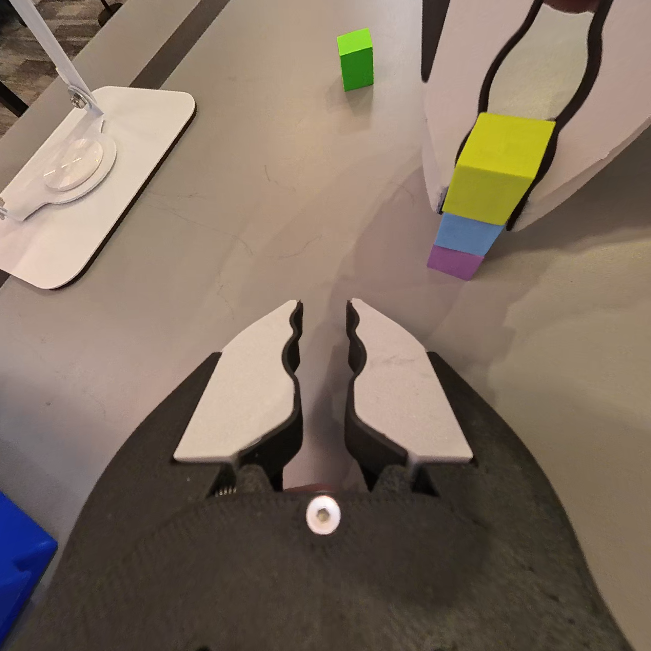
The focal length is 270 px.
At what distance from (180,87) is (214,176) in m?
0.144

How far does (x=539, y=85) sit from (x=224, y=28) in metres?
0.331

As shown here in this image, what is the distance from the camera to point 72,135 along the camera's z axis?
0.278 m

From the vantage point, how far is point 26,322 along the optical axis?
218 millimetres

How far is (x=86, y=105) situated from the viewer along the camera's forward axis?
275 millimetres

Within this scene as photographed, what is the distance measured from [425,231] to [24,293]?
32.4 centimetres

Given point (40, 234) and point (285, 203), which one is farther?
point (40, 234)

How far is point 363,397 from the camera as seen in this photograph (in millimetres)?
77

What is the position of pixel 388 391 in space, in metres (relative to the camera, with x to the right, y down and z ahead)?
(0.018, 0.019, 0.079)

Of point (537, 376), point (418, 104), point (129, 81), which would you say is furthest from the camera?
point (129, 81)

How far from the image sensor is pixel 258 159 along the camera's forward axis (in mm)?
228

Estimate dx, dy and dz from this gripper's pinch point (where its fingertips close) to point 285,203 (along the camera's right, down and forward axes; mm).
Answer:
(-30, -82, 64)

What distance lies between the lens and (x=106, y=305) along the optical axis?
208 mm

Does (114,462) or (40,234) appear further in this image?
(40,234)

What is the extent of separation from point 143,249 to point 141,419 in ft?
0.436

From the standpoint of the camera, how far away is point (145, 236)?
0.224 m

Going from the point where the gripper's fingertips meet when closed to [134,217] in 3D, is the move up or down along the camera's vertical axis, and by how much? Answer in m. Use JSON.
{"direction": "up", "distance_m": 0.083}

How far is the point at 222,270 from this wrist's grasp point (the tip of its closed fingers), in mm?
97

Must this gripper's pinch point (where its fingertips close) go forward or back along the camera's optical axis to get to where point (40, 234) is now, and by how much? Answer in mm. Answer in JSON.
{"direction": "forward", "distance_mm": 102}

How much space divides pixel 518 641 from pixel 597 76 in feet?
0.486

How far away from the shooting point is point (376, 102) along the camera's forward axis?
0.727 ft

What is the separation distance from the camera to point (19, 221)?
0.841 feet

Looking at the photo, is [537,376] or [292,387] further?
[537,376]

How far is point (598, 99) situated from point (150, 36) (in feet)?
1.571

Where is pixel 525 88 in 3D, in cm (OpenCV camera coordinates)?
(14.4, -17.0, 19.6)

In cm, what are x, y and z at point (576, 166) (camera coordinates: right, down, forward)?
(9.6, -6.1, 10.5)

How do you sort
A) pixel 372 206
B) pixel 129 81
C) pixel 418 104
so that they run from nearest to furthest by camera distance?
pixel 372 206 < pixel 418 104 < pixel 129 81
